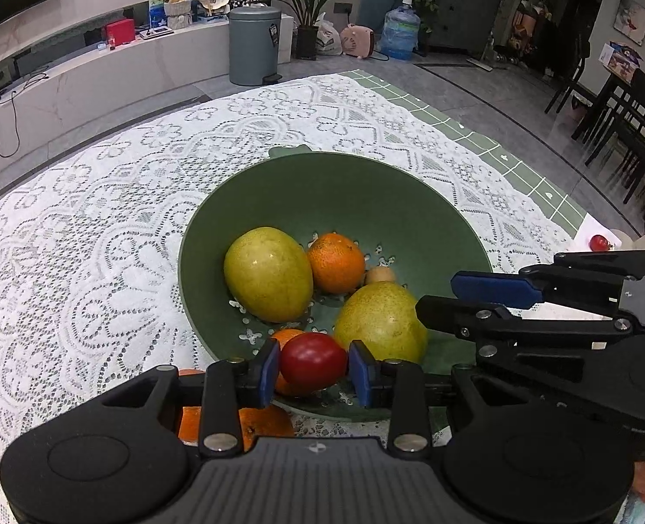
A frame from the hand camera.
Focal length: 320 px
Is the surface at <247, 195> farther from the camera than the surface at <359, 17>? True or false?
false
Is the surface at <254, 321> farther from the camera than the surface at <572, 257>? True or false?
true
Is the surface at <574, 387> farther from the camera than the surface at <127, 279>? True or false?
false
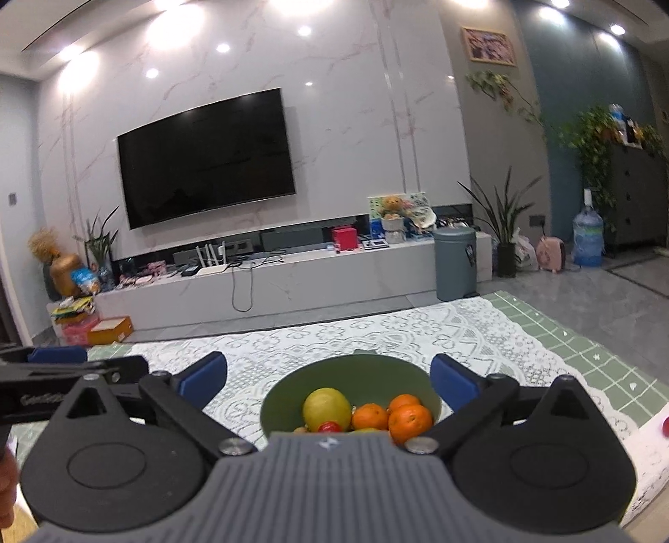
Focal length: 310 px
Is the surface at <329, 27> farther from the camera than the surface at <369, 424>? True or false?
true
